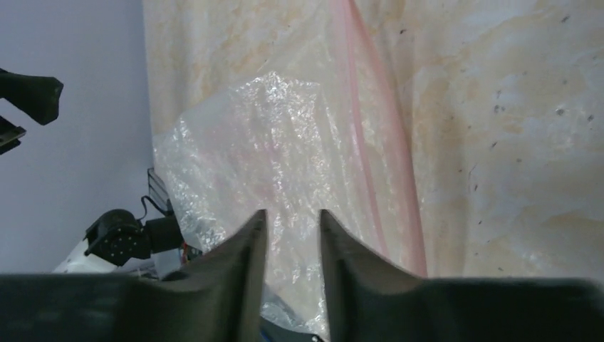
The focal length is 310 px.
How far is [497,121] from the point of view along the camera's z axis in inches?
5.86

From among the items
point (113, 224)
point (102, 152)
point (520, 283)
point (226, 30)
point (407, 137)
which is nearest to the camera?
point (520, 283)

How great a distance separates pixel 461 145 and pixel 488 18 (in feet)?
0.204

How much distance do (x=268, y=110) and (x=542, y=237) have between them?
0.227 meters

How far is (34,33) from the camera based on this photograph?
0.616 metres

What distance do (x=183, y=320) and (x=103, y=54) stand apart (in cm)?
83.2

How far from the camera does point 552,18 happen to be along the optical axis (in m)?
0.128

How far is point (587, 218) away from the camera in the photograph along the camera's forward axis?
12.7 centimetres

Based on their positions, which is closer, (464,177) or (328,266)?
(328,266)

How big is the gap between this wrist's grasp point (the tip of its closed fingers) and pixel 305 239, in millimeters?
141

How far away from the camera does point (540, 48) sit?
132 mm

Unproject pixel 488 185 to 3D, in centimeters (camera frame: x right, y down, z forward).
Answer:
(9.5, 0.6, 15.6)

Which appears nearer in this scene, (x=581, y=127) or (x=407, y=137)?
(x=581, y=127)

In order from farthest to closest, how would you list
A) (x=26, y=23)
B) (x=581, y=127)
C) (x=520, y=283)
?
(x=26, y=23) > (x=581, y=127) > (x=520, y=283)

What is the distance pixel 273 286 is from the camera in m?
0.342

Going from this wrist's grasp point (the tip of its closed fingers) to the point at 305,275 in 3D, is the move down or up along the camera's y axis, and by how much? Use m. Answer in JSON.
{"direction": "down", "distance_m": 0.077}

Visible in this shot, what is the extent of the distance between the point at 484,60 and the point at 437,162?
5.7 centimetres

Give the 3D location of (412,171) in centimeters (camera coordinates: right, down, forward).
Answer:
(6.8, -0.1, 18.9)

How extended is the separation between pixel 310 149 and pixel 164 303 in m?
0.229

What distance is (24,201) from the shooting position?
672mm

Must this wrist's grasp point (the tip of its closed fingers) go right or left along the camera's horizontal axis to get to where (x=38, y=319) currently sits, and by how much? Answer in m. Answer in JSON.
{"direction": "left", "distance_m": 0.022}

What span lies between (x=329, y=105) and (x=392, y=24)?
73 mm

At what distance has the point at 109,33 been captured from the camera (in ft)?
2.258

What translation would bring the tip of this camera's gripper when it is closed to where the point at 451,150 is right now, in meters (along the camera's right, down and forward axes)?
(0.086, -0.033, 0.020)

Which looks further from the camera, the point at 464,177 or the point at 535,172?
the point at 464,177

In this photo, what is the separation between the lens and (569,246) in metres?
0.132

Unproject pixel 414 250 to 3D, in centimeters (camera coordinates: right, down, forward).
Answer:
(7.2, 4.9, 19.5)
